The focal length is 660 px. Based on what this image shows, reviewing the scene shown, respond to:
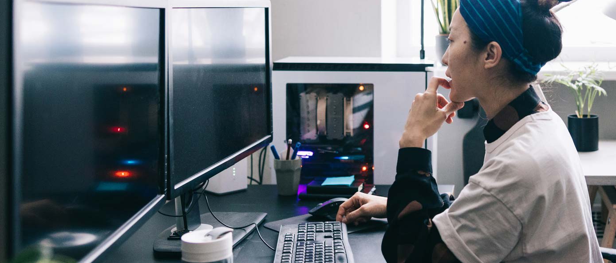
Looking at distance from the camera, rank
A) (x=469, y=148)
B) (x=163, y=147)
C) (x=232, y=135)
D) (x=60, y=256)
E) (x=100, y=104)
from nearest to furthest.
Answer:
1. (x=60, y=256)
2. (x=100, y=104)
3. (x=163, y=147)
4. (x=232, y=135)
5. (x=469, y=148)

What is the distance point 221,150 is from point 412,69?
71cm

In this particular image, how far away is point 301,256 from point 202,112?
338 mm

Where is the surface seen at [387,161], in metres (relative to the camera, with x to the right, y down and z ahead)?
(0.23, 0.08, 1.88)

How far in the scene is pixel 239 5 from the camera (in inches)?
57.1

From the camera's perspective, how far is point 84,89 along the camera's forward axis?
2.73ft

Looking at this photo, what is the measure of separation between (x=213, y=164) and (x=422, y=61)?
856mm

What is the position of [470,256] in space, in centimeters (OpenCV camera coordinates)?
(26, 20, 104)

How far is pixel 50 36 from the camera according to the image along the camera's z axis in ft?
2.37

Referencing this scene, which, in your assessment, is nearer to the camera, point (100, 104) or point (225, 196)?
point (100, 104)

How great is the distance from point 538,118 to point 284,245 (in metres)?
0.52

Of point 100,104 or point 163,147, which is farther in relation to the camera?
point 163,147

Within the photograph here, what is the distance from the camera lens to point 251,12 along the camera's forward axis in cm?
155

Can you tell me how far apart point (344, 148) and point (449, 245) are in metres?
0.86

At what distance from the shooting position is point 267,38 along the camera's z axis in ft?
5.43

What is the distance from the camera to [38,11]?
2.25 ft

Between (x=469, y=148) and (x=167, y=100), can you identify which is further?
(x=469, y=148)

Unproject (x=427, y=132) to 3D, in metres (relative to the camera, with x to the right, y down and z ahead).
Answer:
(0.24, 0.00, 1.30)

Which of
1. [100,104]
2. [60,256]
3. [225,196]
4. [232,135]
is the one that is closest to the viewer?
[60,256]

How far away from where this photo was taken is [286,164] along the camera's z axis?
1.76 metres

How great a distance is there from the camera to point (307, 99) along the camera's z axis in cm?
193

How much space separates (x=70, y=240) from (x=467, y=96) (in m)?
0.78

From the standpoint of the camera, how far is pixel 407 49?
2873mm
